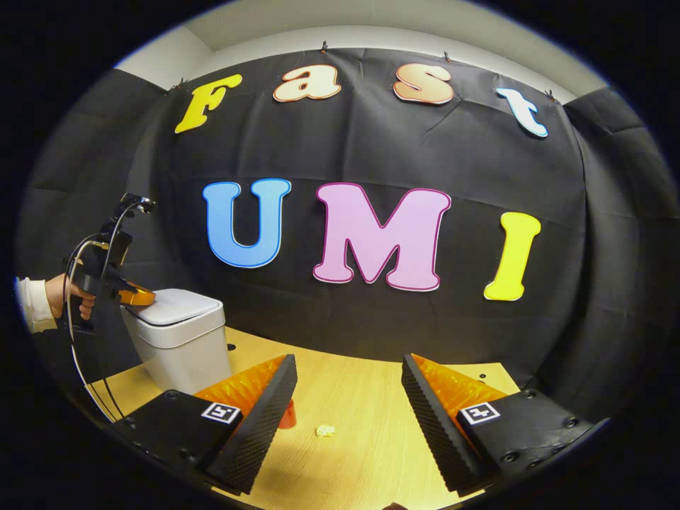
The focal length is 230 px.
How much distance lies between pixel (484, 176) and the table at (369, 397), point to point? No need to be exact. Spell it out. eighty centimetres
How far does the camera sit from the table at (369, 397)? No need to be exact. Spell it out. fifty-one centimetres
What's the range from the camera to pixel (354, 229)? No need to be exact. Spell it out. sixty-three centimetres
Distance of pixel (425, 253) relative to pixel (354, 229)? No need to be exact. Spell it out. twenty-one centimetres
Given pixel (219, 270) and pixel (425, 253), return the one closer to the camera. pixel (425, 253)
